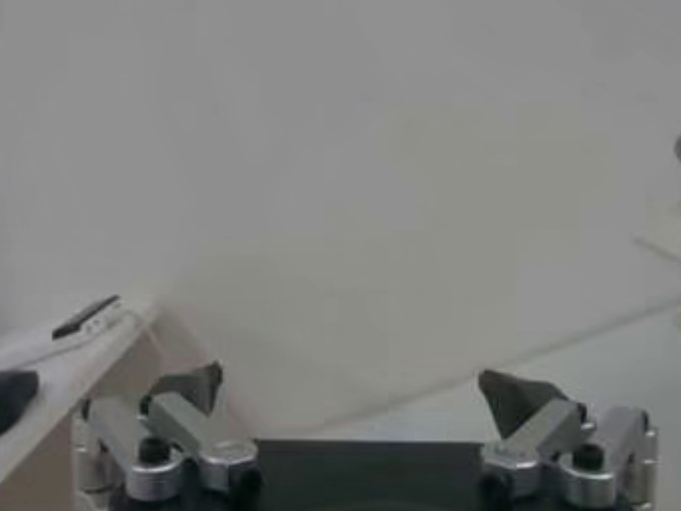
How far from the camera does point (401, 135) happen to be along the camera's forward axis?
65.1cm

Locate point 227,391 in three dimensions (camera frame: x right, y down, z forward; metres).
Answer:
(-0.126, 0.150, 0.740)

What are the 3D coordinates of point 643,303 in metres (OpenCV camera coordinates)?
(0.308, 0.048, 0.676)

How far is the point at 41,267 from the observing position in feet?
2.359

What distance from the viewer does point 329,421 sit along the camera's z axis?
2.420ft

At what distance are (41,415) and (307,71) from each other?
38.6 cm

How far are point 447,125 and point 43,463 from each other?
0.604m

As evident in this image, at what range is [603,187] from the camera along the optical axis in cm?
65.0

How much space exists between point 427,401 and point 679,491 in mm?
282

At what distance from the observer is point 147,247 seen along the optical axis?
0.703 metres

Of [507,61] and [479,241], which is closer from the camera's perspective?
[507,61]

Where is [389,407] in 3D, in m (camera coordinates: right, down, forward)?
(0.052, 0.162, 0.720)

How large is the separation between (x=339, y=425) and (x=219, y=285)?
20.1 centimetres

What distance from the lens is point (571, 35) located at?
0.614 metres

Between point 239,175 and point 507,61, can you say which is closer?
point 507,61

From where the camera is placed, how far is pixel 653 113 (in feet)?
2.060

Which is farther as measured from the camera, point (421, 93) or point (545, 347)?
point (545, 347)

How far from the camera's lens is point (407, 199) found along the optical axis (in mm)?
668

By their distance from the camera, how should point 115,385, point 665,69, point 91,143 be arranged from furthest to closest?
point 115,385
point 91,143
point 665,69

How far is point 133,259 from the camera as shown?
0.708 m

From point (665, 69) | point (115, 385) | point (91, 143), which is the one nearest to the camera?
point (665, 69)

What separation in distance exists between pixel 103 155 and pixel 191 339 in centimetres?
21.9

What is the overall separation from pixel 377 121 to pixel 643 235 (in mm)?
340
